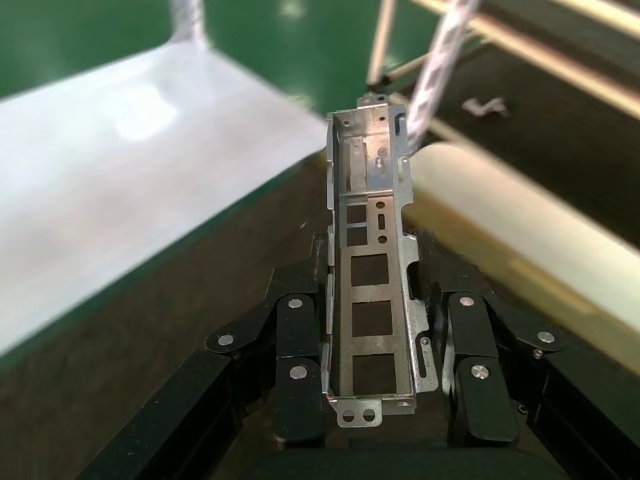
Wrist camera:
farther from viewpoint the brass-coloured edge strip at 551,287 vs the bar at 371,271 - The brass-coloured edge strip
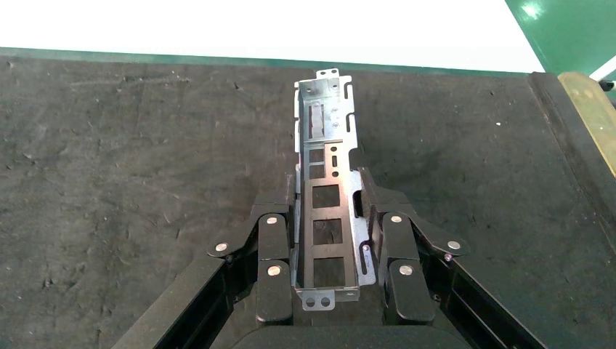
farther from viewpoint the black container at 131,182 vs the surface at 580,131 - The surface at 580,131
